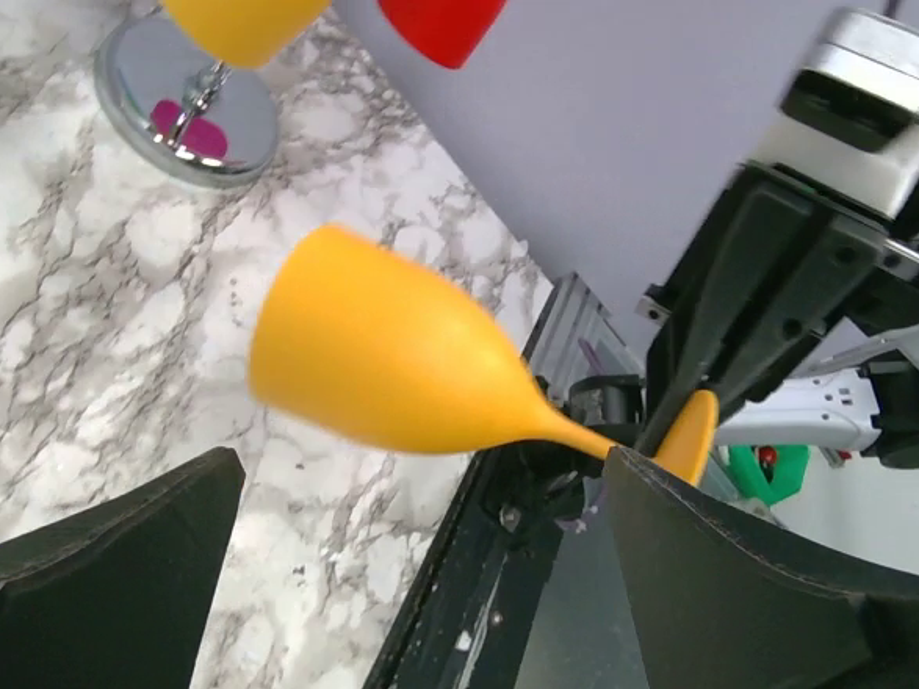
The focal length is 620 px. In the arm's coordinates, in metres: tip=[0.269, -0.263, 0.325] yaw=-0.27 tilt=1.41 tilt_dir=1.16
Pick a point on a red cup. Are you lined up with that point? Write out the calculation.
Red cup: pixel (442, 30)
Going straight down, the gripper lands at: (89, 604)
Offset right in the image ≈ 0.085 m
Offset up in the image ≈ 0.376 m
Image right, in the arm's axes = (cos(yaw), sin(yaw)) = (cos(-0.27), sin(-0.27)) = (0.964, -0.267)
Image up, in the arm's axes = (-sin(yaw), cos(yaw)) = (0.267, 0.964)
Move = offset right × image right + offset up × image up = 0.085 × (0.964, -0.267) + 0.376 × (0.267, 0.964) = (0.182, 0.340) m
Target = tip + move = (0.269, -0.263) + (0.182, 0.340) = (0.451, 0.077) m
Distance to move = √(0.182² + 0.340²) = 0.386 m
Lined up (within 0.02 m)? 0.386 ≥ 0.02, so no
